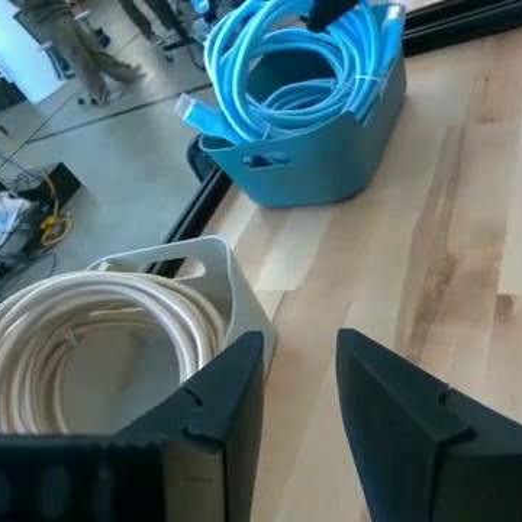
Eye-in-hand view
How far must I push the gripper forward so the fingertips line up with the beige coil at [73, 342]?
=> 7.1 in
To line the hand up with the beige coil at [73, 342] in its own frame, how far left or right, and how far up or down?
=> Left 5.2 in; down 3.9 in
